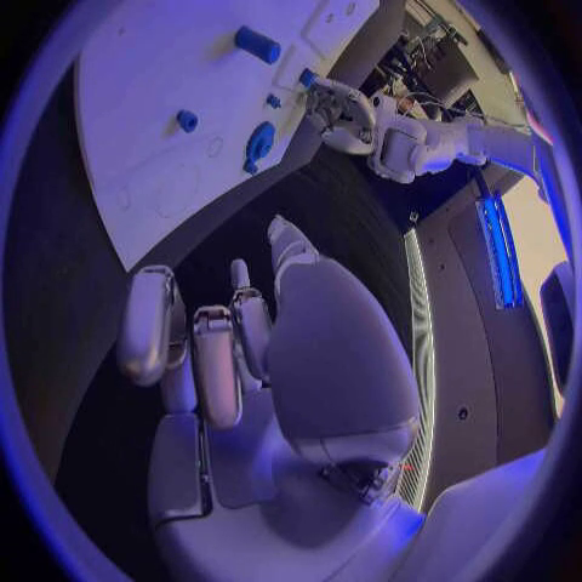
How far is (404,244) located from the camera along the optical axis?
6.671 ft

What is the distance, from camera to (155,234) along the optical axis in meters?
0.164

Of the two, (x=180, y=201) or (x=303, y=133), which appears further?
(x=303, y=133)

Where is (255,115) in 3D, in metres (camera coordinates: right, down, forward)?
(-0.044, -0.199, 0.178)

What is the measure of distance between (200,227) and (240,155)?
0.135 m

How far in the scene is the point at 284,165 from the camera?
46.0 cm

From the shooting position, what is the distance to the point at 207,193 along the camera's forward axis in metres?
0.220

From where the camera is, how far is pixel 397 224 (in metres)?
2.134

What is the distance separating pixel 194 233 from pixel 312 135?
1.464 ft

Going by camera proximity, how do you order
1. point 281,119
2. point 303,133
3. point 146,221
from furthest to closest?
1. point 303,133
2. point 281,119
3. point 146,221

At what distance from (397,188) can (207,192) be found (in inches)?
105.75

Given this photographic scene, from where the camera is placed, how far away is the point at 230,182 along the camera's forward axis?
25.9 cm

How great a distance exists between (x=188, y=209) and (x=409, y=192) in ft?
9.238

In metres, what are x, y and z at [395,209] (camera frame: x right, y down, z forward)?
(1.674, -0.997, 2.043)

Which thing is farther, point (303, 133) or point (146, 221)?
point (303, 133)

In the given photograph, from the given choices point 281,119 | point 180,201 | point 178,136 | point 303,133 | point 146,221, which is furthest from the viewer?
point 303,133

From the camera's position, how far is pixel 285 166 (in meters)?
0.478

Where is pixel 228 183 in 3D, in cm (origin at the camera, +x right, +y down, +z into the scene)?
(-10.2, -15.2, 25.5)

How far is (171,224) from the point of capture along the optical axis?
18.3cm

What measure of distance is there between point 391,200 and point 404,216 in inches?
11.90

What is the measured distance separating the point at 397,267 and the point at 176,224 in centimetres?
196.7

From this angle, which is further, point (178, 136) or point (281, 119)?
point (281, 119)

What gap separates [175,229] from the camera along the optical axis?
21.4cm
